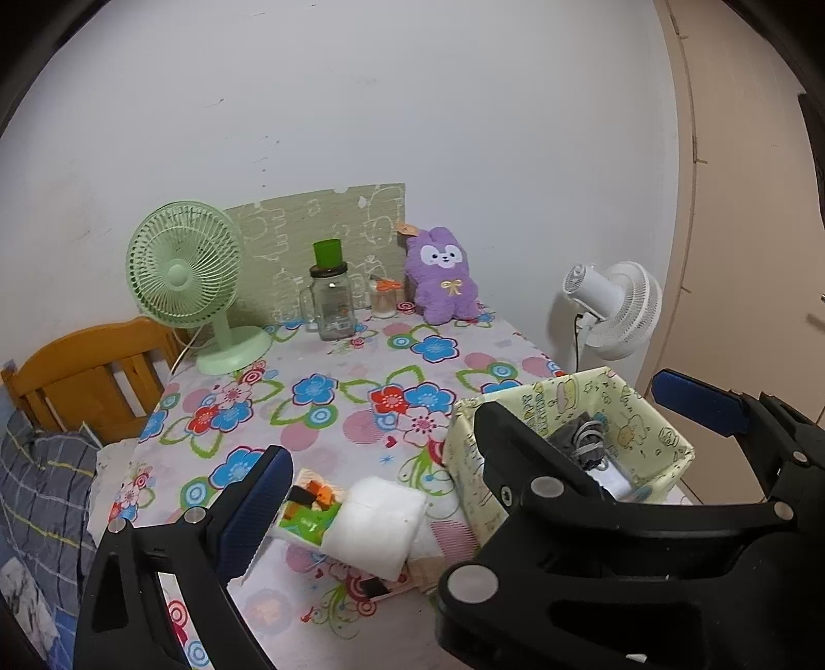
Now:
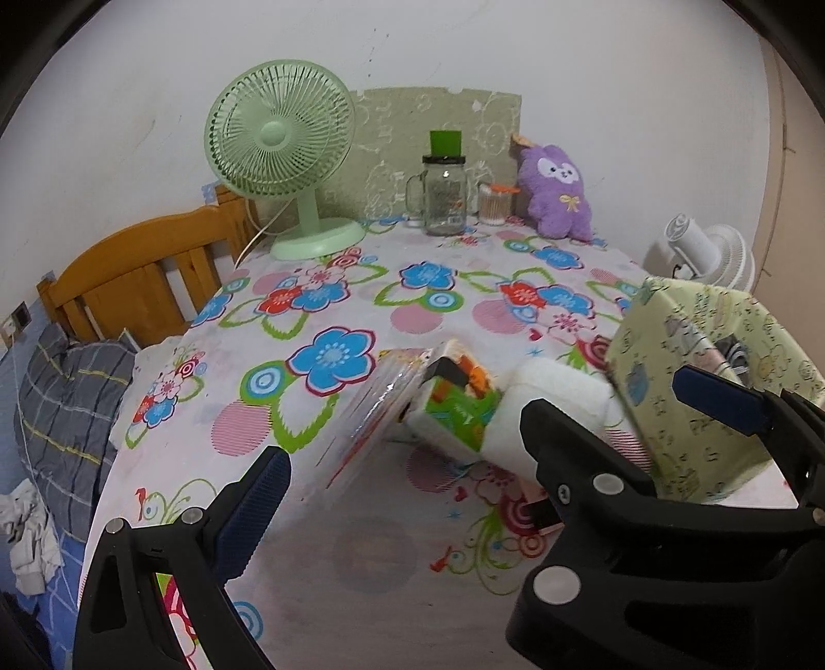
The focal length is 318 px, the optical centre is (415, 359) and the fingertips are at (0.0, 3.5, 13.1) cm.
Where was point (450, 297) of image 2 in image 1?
[328, 412]
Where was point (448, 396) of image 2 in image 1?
[296, 513]
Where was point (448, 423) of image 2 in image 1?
[297, 532]
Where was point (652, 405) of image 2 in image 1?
[473, 501]
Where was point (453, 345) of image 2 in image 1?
[303, 474]
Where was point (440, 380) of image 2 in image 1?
[290, 503]
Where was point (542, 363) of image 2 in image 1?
[369, 480]
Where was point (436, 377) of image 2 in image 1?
[288, 501]
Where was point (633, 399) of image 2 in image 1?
[462, 495]
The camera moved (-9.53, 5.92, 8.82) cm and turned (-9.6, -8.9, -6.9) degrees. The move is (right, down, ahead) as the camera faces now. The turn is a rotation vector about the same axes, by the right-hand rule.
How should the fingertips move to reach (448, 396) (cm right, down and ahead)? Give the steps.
In image 1: (296, 513)
Lens distortion: too large to triangulate
Depth by eye: about 18.2 cm
Right of the camera = (x - centre x) * depth / focal length = (448 - 415) * 18.2 / 318 = 1.9 cm
Down from the camera = (y - centre y) * depth / focal length = (396 - 359) * 18.2 / 318 = 2.1 cm
Offset = (right, down, depth) - fingertips = (1.9, 2.1, 18.2) - (0.0, 3.5, 13.1) = (1.9, -1.4, 5.1) cm
Would the fingertips close on that exact spot? no
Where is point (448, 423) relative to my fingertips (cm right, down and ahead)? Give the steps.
In image 1: (297, 532)
Lens distortion: too large to triangulate
Depth by eye: about 17.4 cm
Right of the camera = (x - centre x) * depth / focal length = (448 - 415) * 17.4 / 318 = 1.8 cm
Down from the camera = (y - centre y) * depth / focal length = (423 - 359) * 17.4 / 318 = 3.5 cm
Offset = (right, down, depth) - fingertips = (1.8, 3.5, 17.4) - (0.0, 3.5, 13.1) = (1.8, 0.0, 4.3) cm
Would the fingertips close on that exact spot? no
